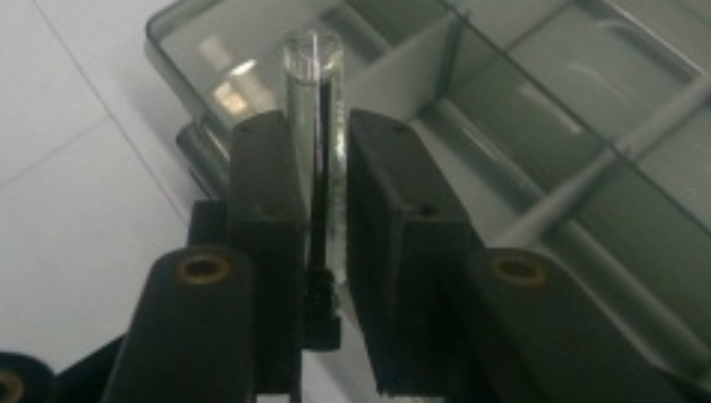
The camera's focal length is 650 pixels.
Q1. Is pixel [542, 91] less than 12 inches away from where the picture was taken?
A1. Yes.

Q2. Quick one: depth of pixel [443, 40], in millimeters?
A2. 165 millimeters.

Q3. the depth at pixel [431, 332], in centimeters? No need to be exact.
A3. 8 centimeters.

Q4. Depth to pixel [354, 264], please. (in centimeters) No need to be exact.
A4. 9 centimeters.

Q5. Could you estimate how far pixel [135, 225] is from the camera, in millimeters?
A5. 182 millimeters.

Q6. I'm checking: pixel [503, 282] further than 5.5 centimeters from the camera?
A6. Yes.

